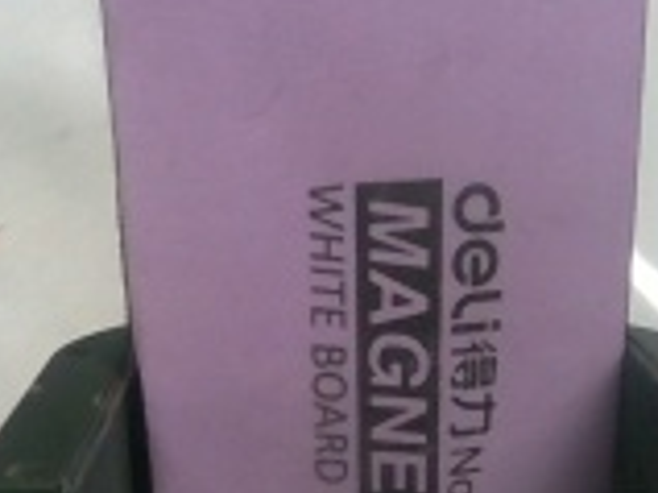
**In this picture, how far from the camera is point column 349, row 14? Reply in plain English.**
Close to 78 mm.

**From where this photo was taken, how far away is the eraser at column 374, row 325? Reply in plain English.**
The camera is 81 mm from the eraser at column 374, row 325.

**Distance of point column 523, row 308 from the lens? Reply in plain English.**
Looks like 83 mm.

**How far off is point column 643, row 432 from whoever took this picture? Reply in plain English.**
About 85 mm.

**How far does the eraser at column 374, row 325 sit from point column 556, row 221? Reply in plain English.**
Close to 19 mm.

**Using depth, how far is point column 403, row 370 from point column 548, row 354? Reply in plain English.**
That's roughly 14 mm.

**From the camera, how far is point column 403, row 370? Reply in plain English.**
Maybe 82 mm.

